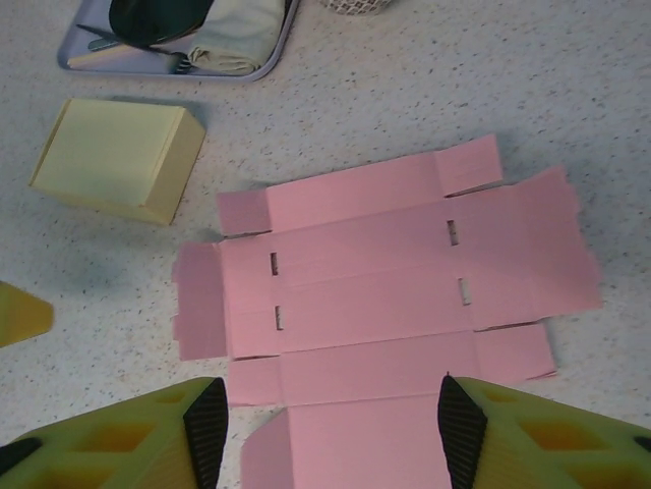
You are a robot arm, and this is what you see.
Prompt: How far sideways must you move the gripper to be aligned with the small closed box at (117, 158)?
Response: Left by 19.8 cm.

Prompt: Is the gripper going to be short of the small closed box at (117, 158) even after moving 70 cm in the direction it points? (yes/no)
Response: No.

